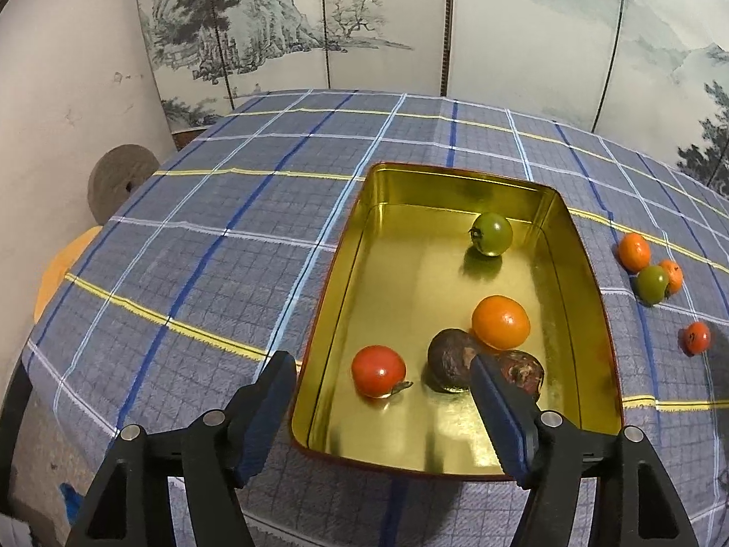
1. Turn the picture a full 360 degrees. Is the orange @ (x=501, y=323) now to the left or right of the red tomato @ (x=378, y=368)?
right
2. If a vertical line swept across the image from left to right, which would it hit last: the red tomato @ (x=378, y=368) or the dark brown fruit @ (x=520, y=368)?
the dark brown fruit
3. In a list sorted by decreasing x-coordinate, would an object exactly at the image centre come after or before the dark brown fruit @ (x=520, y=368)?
after
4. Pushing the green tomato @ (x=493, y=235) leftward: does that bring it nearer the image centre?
yes
